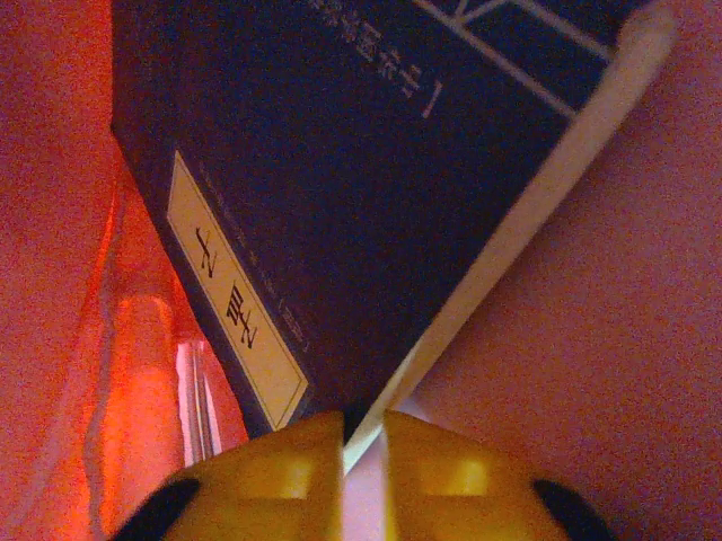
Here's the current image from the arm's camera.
What's the distance from my viewpoint to the point at x=415, y=327, in cm?
=> 7.8cm
So how far away from us is the point at x=343, y=255 in this picture, in cm?
=> 9.0cm
which one is more distant the point at x=320, y=173 or the point at x=248, y=225
=> the point at x=248, y=225
